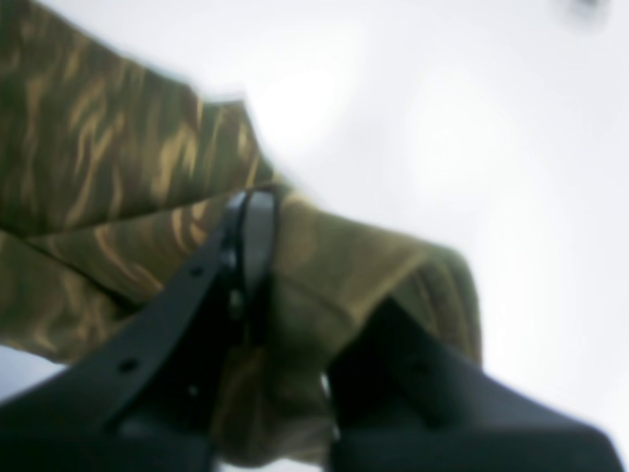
point (535, 279) depth (from camera): 315 mm
camera-to-point (546, 286) distance: 314 mm
depth order point (459, 57) vs point (527, 330) - farther: point (459, 57)
distance camera to point (435, 168): 333 mm
distance from camera to point (161, 42): 343 mm
camera-to-point (342, 334) distance: 76 mm
